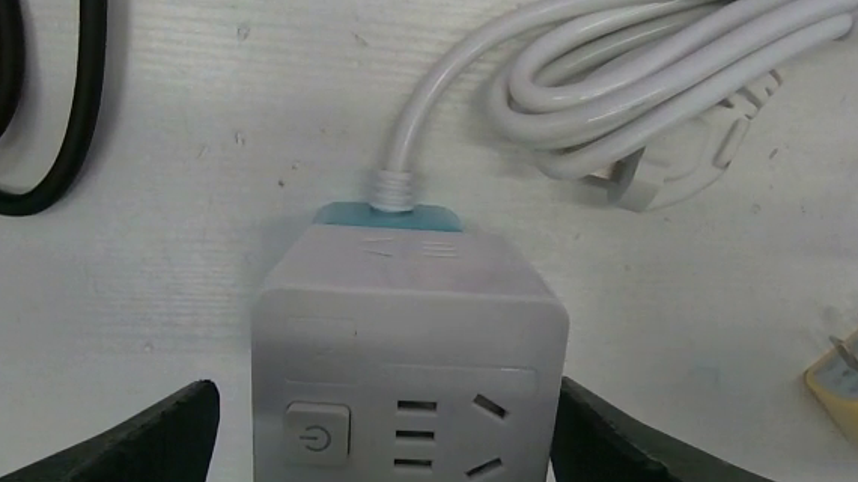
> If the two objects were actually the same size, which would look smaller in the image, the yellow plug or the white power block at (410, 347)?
The yellow plug
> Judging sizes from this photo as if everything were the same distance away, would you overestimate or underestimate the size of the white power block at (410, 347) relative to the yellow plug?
Overestimate
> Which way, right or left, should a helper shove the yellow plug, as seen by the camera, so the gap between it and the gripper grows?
Right
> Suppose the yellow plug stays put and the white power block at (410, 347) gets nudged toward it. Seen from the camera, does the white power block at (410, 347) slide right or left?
Right
